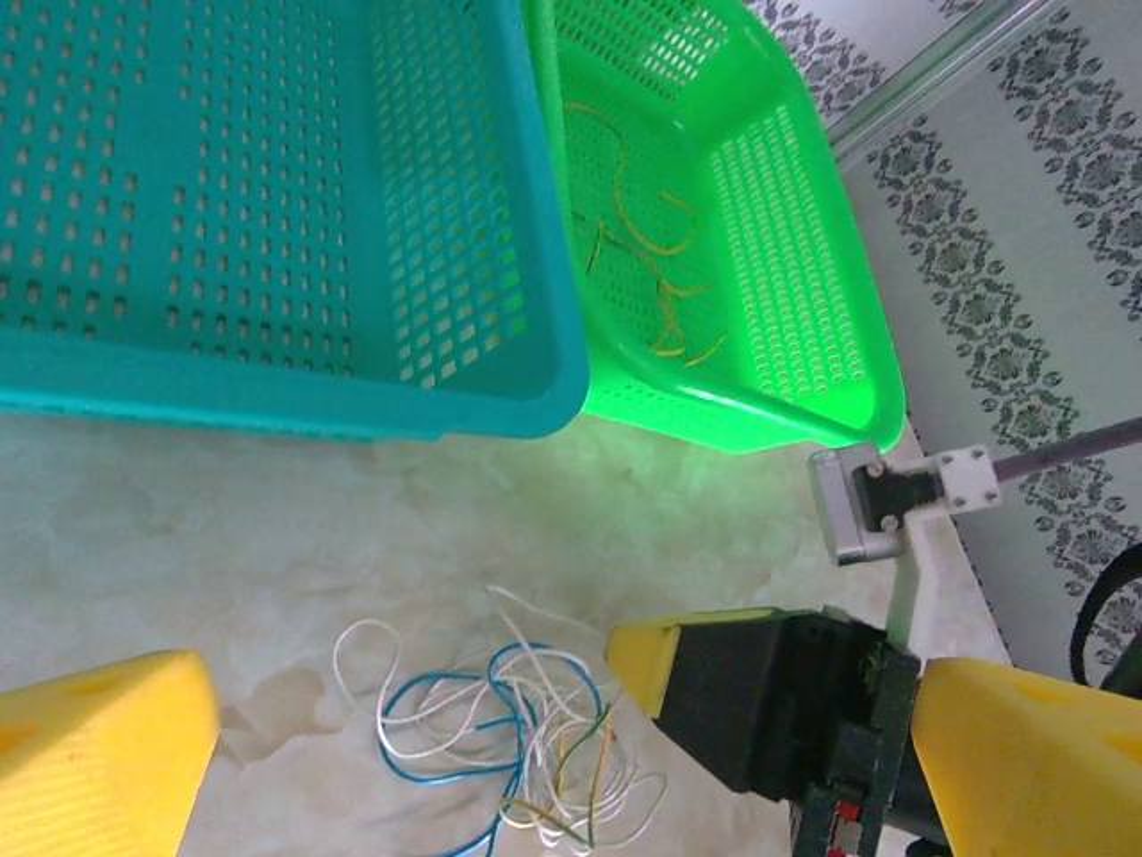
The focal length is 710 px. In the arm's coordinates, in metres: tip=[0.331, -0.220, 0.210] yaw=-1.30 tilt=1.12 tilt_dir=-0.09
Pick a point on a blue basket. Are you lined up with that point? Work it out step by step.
Blue basket: at (279, 209)
Where the gripper would land if lowered vertically: (203, 783)
Gap right in the picture ≈ -0.032 m (as if seen from straight overhead; perspective puts the point's pixel right of the landing spot)
Gap up in the picture ≈ 0.237 m
Picture right, in the arm's axes = (cos(yaw), sin(yaw)) = (cos(-1.30), sin(-1.30)) = (0.267, -0.964)
Picture up, in the arm's axes = (-sin(yaw), cos(yaw)) = (0.964, 0.267)
Move = gap right × picture right + gap up × picture up = -0.032 × (0.267, -0.964) + 0.237 × (0.964, 0.267) = (0.220, 0.094) m
Goal = tip + move = (0.331, -0.220) + (0.220, 0.094) = (0.551, -0.126) m
Length of the move = √(0.220² + 0.094²) = 0.239 m
Lined up (within 0.02 m)? 0.239 ≥ 0.02, so no
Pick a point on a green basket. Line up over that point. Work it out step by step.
Green basket: at (739, 338)
Where the gripper would land if lowered vertically: (203, 783)
Gap right in the picture ≈ 0.281 m
Gap up in the picture ≈ 0.305 m
Picture right, in the arm's axes = (cos(yaw), sin(yaw)) = (cos(-1.30), sin(-1.30)) = (0.267, -0.964)
Picture up, in the arm's axes = (-sin(yaw), cos(yaw)) = (0.964, 0.267)
Move = gap right × picture right + gap up × picture up = 0.281 × (0.267, -0.964) + 0.305 × (0.964, 0.267) = (0.369, -0.189) m
Goal = tip + move = (0.331, -0.220) + (0.369, -0.189) = (0.700, -0.409) m
Length of the move = √(0.369² + (-0.189)²) = 0.415 m
Lined up already (within 0.02 m)? 0.415 ≥ 0.02, so no
